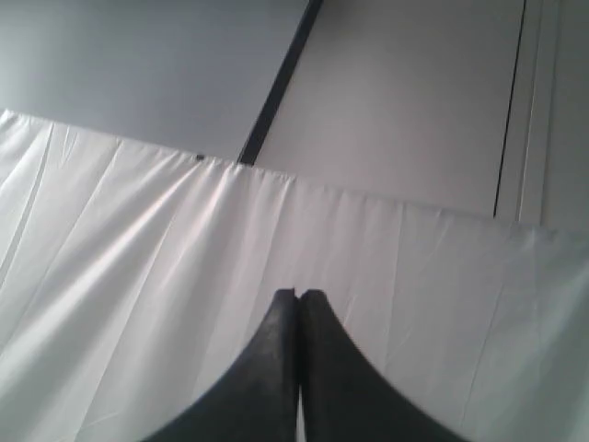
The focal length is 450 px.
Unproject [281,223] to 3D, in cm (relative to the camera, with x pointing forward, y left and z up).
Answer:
(43.4, 1.2, -2.2)

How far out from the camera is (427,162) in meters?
0.517

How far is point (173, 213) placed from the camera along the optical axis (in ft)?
1.468

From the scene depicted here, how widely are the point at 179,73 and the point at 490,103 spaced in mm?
409

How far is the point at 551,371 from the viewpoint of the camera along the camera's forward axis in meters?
0.367

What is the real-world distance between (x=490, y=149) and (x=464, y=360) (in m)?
0.249

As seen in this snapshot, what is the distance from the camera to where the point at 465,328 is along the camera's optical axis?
0.383 metres

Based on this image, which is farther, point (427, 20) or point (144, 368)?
point (427, 20)

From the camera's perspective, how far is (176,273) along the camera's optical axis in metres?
0.413

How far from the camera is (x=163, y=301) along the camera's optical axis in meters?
0.403

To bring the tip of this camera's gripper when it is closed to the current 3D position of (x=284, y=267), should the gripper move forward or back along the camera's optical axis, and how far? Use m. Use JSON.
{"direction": "forward", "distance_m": 0.298}

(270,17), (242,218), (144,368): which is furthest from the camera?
(270,17)

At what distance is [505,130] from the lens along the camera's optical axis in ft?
1.708

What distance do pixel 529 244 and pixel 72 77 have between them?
0.620 meters

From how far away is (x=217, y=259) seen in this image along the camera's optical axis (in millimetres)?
419

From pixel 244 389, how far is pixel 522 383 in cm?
36.6

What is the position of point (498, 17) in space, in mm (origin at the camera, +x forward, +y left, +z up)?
(586, -262, 235)

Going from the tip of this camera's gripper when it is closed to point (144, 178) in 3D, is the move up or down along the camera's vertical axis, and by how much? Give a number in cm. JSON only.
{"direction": "up", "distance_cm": 5.5}

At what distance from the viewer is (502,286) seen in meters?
0.397

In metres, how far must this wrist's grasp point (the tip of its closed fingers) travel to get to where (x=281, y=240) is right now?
0.307

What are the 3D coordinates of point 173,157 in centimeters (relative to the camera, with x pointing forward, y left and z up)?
(48.3, 12.8, 4.6)

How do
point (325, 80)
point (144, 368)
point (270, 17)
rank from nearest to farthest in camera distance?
point (144, 368) → point (325, 80) → point (270, 17)

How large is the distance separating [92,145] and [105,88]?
0.567ft

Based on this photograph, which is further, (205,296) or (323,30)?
(323,30)

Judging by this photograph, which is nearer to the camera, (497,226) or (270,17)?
(497,226)

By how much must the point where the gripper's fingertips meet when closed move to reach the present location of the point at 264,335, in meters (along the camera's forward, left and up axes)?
(-0.029, 0.008, 0.005)

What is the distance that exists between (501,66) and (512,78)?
0.067ft
